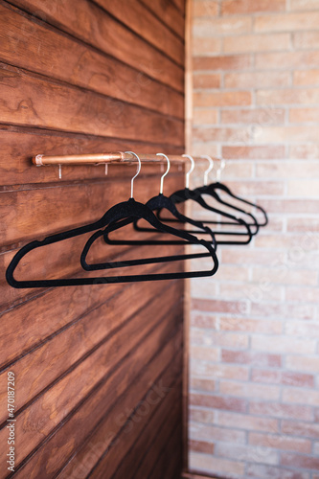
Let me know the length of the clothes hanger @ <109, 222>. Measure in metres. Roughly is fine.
I'd guess 0.4 m.
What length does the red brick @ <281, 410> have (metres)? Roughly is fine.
My estimate is 0.2 m.
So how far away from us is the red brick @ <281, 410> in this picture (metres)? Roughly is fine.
The depth is 2.6 m.
